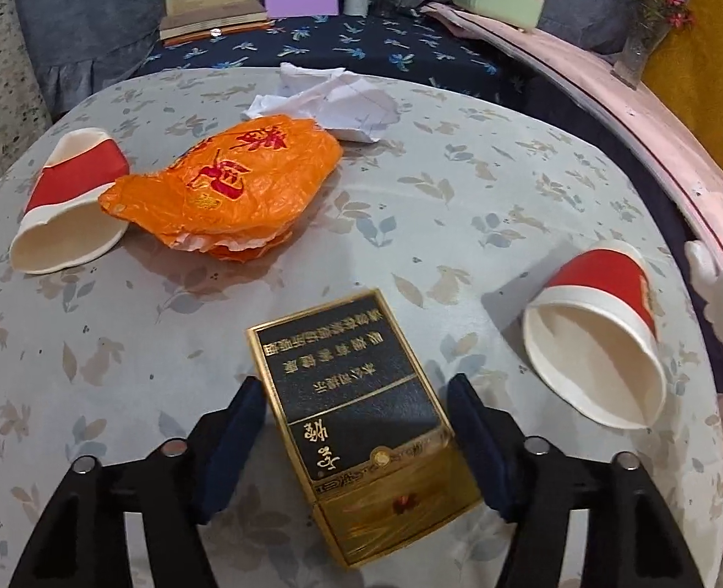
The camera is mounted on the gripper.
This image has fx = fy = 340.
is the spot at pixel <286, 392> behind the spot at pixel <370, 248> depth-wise no
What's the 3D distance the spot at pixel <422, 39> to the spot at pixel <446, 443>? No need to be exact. 71 cm
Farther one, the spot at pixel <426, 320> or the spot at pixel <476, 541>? the spot at pixel <426, 320>
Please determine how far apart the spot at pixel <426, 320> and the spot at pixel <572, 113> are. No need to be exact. 62 cm
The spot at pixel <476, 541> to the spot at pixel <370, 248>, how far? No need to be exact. 14 cm
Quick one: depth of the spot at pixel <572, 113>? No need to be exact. 49 cm
